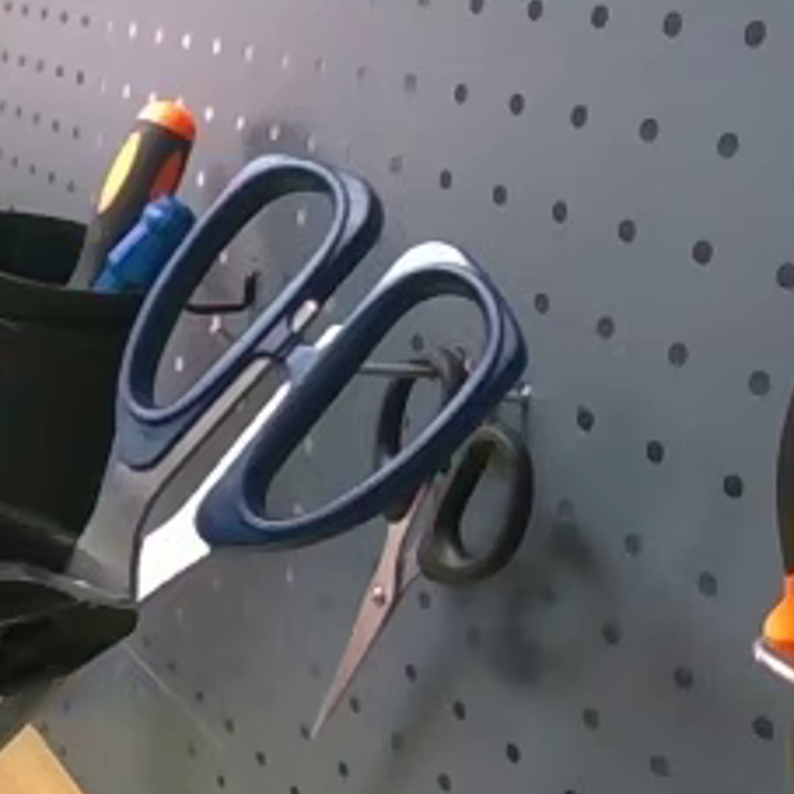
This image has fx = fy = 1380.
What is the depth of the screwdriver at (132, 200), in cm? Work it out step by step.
Actual size ≈ 7.6 cm
Opposite edges: (90, 286), (180, 105)
Apparent size = √((180 − 90)² + (286 − 105)²) = 202 px
Distance from the camera = focal length × actual size / apparent size = 1380 × 7.6 / 202 = 51.9 cm
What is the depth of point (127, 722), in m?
0.612
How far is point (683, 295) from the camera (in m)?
0.312
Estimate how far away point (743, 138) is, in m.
0.296
